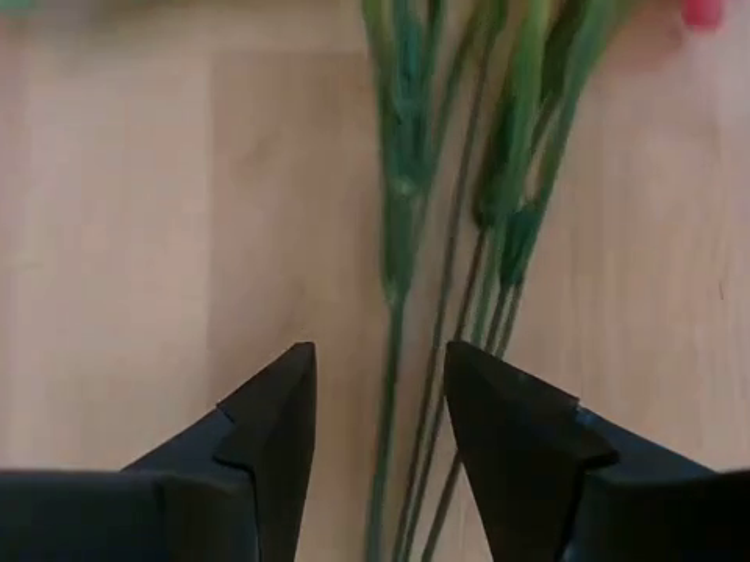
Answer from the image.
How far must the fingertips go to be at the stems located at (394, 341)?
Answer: 16 mm
